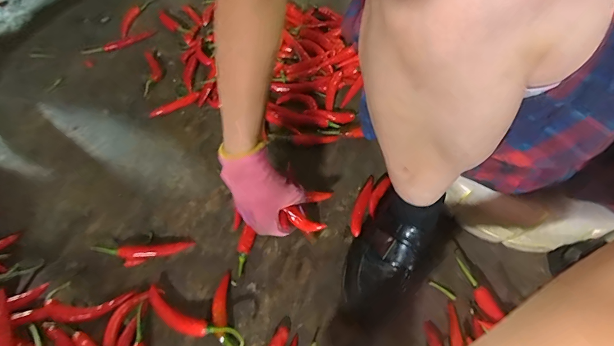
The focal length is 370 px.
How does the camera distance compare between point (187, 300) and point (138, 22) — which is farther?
point (138, 22)

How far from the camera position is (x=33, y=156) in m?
0.672

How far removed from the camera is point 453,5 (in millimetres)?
185

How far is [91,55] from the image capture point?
2.800 feet

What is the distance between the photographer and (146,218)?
1.952 feet

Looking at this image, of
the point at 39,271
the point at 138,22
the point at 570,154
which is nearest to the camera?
the point at 570,154

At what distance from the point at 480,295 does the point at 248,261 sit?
32.3 centimetres

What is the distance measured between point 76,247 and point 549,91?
0.620 meters

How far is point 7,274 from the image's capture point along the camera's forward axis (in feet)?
1.747

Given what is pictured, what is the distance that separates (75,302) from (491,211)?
58.0cm

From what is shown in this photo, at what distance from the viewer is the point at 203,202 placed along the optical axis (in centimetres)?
61.0

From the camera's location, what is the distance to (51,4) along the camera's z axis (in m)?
0.971

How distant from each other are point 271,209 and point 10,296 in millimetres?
390

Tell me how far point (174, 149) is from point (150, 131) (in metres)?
0.070

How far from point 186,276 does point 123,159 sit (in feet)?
0.857

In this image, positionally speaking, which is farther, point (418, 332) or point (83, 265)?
point (83, 265)

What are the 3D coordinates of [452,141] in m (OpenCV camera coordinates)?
(0.115, -0.025, 0.292)

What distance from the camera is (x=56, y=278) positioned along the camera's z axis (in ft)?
1.736

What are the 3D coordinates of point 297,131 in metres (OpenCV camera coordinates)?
(-0.018, -0.076, 0.679)

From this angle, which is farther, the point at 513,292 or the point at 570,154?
the point at 513,292

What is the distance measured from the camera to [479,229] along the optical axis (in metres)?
0.548

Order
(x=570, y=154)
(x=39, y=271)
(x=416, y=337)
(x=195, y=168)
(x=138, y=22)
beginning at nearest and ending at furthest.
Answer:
1. (x=570, y=154)
2. (x=416, y=337)
3. (x=39, y=271)
4. (x=195, y=168)
5. (x=138, y=22)

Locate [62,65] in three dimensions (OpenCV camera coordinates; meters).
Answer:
(-0.554, -0.242, 0.842)
